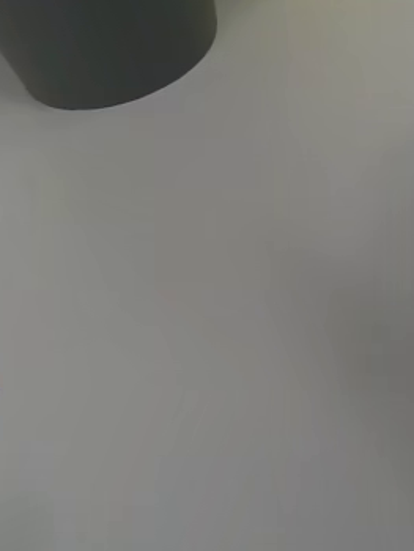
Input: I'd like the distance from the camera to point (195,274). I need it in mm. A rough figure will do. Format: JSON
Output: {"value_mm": 309}
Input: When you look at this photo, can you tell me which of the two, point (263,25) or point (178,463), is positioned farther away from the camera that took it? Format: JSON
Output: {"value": "point (263,25)"}
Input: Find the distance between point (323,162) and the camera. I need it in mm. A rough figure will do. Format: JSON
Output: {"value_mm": 335}
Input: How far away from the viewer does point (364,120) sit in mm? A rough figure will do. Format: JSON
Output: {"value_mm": 347}
